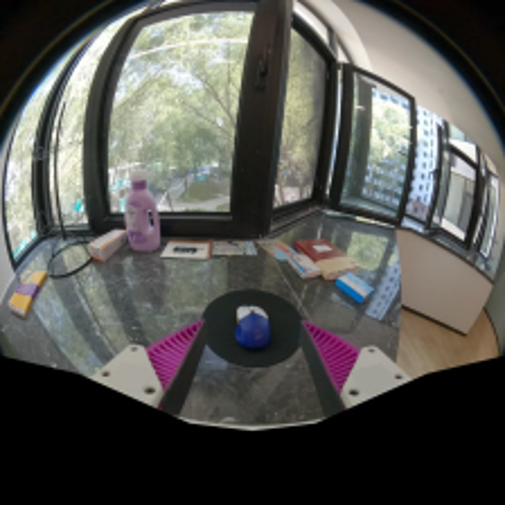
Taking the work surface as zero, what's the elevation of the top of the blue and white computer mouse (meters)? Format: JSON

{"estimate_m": 0.046}

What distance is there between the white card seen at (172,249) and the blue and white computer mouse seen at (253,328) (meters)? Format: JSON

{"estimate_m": 0.430}

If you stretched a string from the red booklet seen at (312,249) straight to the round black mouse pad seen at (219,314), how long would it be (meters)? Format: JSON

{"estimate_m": 0.408}

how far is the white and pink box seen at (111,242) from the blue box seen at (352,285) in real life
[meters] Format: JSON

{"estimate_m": 0.784}

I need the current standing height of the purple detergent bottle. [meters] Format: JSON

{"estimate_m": 0.254}

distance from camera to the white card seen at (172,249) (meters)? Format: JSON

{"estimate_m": 0.635}

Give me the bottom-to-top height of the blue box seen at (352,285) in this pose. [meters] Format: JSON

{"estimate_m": 0.025}

